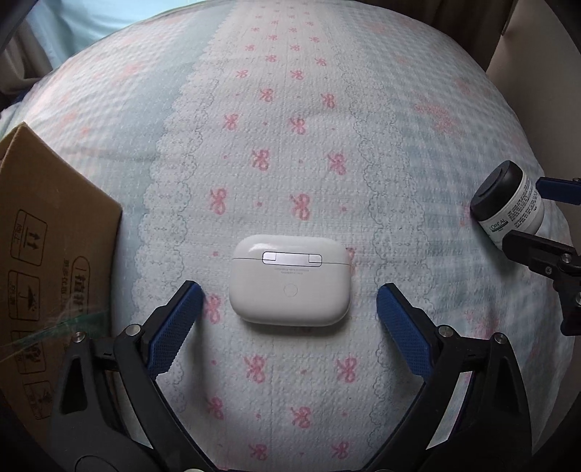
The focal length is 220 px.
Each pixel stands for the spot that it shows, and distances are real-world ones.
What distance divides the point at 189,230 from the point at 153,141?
82 mm

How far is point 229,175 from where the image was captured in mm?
130

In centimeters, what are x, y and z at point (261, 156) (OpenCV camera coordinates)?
(-1.8, -4.1, 13.5)

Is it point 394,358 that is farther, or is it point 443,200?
point 443,200

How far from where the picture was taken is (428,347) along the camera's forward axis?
2.28 inches

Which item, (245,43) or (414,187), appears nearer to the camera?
(414,187)

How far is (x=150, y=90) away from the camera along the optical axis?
0.525 feet

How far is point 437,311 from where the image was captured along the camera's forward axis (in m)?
0.10

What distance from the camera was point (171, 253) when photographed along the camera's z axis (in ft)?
0.38

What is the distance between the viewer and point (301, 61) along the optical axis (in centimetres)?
17.2

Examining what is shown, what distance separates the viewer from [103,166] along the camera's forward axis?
0.429 ft

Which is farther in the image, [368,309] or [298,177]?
[298,177]

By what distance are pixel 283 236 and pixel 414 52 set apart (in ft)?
1.02

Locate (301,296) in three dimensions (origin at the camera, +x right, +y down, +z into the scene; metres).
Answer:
(0.005, 0.033, 0.095)

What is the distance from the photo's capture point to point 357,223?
123mm

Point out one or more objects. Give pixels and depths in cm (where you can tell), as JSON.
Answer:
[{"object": "open cardboard box", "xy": [47, 254]}, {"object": "white earbud case", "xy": [290, 279], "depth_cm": 9.7}, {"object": "jar", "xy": [508, 203]}]

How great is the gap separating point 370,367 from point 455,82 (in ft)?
1.07

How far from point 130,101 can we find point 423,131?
0.896 feet
